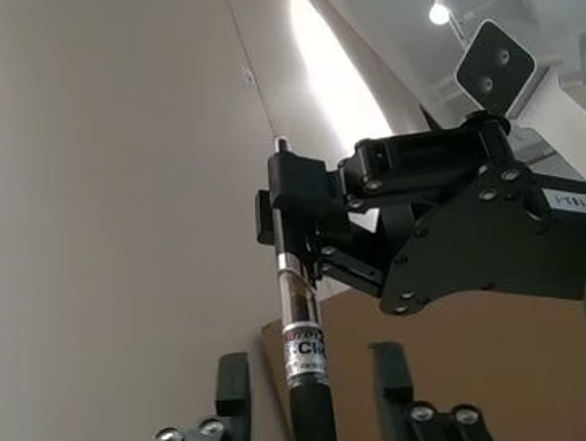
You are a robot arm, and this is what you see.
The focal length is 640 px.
Operator: Need the closer of pixel (23, 142) and pixel (152, 226) to the camera.
Robot: pixel (23, 142)
Operator: Depth comparison between pixel (75, 123) and pixel (41, 278): which is farther?
Robot: pixel (75, 123)
Operator: How far back from the lens is pixel (29, 314)?
Robot: ~137 mm
Operator: Depth of pixel (517, 7) from the viewer?
Robot: ~1313 mm
